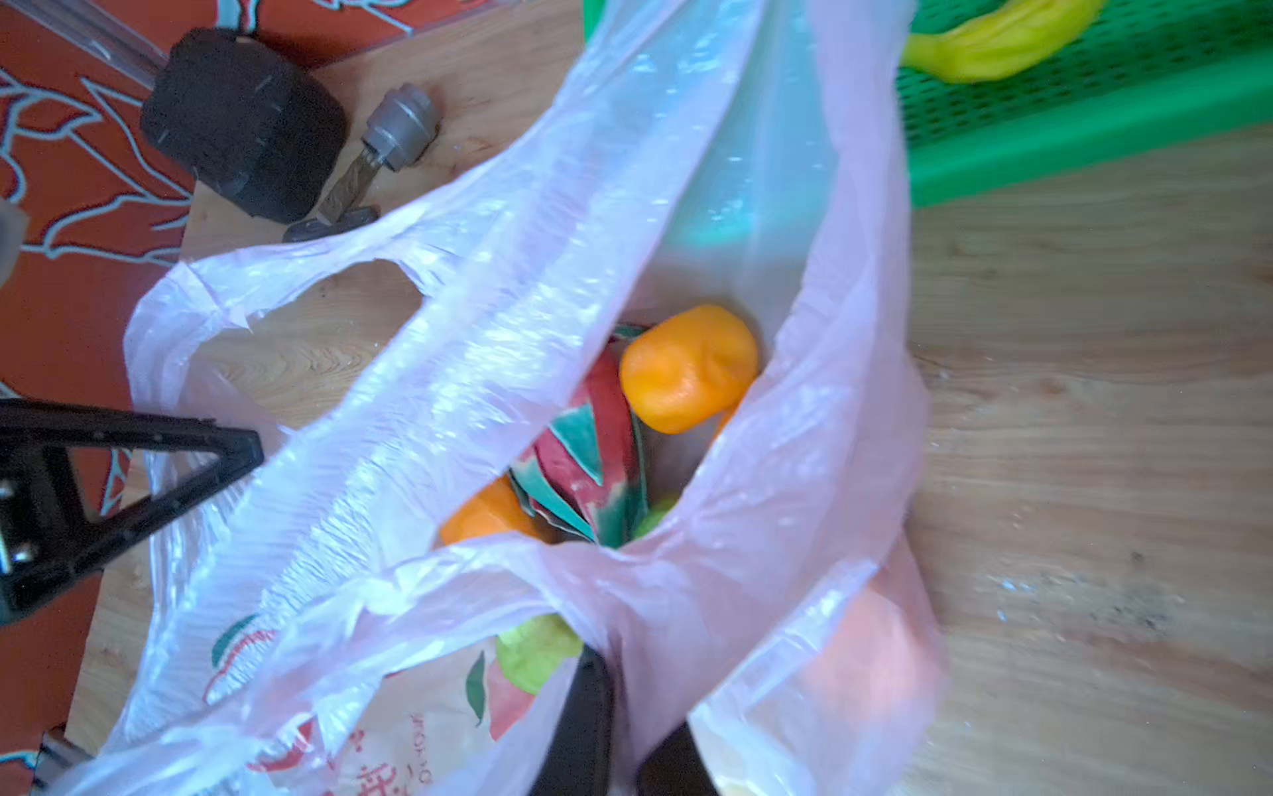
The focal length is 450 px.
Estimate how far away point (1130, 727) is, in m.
0.196
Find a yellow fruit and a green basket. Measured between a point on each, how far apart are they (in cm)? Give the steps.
Yellow fruit: pixel (691, 366), depth ≈ 22.5 cm
Green basket: pixel (1085, 109), depth ≈ 15.8 cm
Offset across the image ≈ 15.4 cm
Depth offset = 22.5 − 15.8 = 6.7 cm
Straight-line distance = √(offset across the image² + depth offset²) = √(15.4² + 6.7²) = 16.8 cm
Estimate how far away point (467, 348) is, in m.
0.162
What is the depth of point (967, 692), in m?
0.218
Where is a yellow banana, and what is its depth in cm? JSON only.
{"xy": [1001, 42], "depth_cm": 23.3}
